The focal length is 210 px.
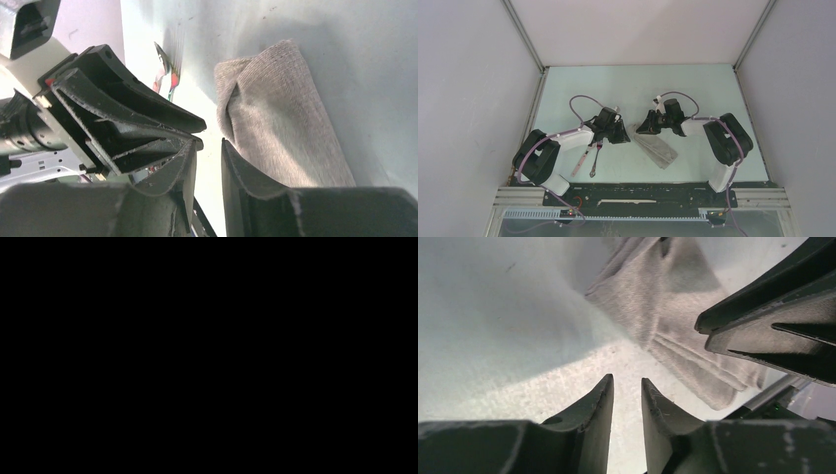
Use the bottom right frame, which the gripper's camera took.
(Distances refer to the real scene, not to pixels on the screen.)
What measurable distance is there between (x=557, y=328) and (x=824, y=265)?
0.536 ft

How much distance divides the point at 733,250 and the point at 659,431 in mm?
215

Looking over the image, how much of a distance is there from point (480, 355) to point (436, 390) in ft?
0.095

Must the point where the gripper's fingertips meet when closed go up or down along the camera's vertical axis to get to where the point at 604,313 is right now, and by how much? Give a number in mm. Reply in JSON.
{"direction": "up", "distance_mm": 49}

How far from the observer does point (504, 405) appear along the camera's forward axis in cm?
14.1

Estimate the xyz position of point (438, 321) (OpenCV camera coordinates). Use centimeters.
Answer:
(-9.7, -1.8, 10.7)

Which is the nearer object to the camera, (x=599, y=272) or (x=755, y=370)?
(x=599, y=272)

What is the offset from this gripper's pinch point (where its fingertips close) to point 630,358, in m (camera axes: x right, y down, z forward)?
(0.004, -0.016, 0.038)

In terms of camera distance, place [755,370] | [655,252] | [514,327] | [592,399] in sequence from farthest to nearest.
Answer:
[755,370]
[655,252]
[514,327]
[592,399]

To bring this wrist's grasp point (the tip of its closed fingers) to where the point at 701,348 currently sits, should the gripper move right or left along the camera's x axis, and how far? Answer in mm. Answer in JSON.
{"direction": "right", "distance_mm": 75}

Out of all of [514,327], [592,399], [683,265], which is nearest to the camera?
[592,399]

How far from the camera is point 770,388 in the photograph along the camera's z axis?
0.421m

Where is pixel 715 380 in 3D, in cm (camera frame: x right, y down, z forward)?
(10.6, 3.0, 25.5)

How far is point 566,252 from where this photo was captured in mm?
127

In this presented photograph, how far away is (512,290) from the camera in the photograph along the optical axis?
0.120 m

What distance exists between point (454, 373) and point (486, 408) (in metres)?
0.030

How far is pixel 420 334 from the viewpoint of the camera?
0.105 meters

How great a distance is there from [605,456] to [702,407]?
218mm

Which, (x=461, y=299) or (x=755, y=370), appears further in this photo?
(x=755, y=370)

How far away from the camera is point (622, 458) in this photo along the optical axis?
237mm

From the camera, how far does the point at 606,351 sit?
0.171 meters

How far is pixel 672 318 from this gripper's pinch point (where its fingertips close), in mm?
72

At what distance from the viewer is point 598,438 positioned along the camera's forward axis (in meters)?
0.084

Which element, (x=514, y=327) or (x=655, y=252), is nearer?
(x=514, y=327)

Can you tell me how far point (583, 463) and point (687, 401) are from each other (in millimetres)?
225

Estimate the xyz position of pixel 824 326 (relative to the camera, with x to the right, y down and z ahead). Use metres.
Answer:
(0.107, -0.016, 0.114)

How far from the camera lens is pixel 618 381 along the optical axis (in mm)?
190
